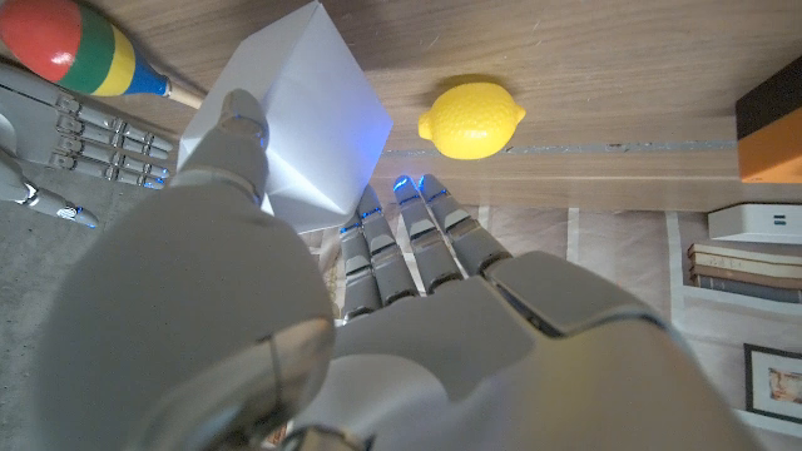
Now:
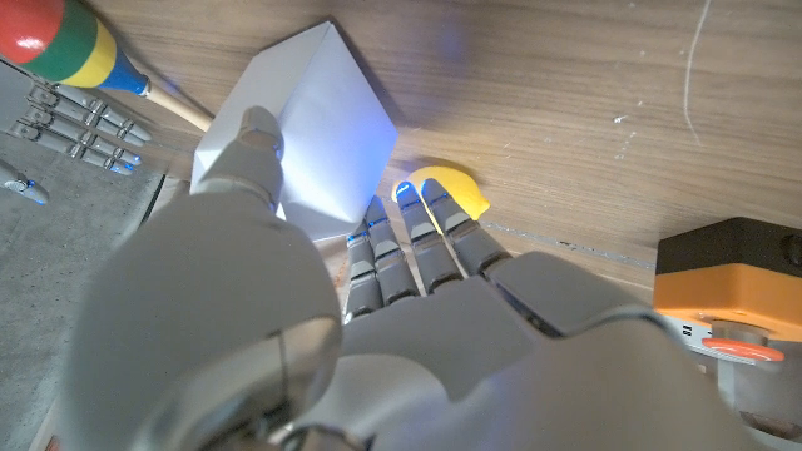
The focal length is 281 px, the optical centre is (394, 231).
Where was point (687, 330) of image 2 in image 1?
[776, 220]
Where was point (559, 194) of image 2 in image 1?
[604, 76]
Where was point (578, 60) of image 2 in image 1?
out of view
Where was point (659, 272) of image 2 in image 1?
[743, 135]
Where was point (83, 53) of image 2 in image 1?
[106, 58]
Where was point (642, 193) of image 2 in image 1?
[710, 36]
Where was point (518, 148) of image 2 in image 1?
[550, 25]
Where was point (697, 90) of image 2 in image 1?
out of view
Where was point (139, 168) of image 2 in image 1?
hidden
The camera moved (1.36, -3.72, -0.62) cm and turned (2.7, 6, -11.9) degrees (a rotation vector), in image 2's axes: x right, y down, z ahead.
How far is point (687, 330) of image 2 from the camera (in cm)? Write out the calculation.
In image 1: (776, 220)
Lens distortion: small, but non-square pixels can throw off triangulation
Depth ~ 47.7 cm
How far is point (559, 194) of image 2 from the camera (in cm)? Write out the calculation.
In image 1: (604, 76)
Lens distortion: small, but non-square pixels can throw off triangulation
Depth ~ 24.8 cm
